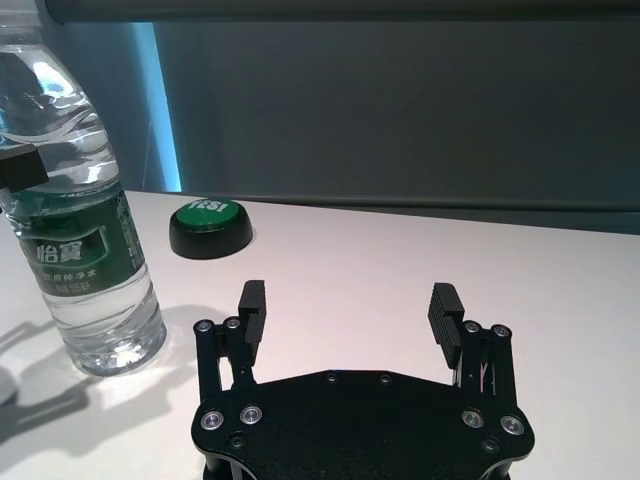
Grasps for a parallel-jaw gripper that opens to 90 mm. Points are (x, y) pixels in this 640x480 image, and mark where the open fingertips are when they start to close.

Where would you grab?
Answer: [[169, 248], [255, 227]]

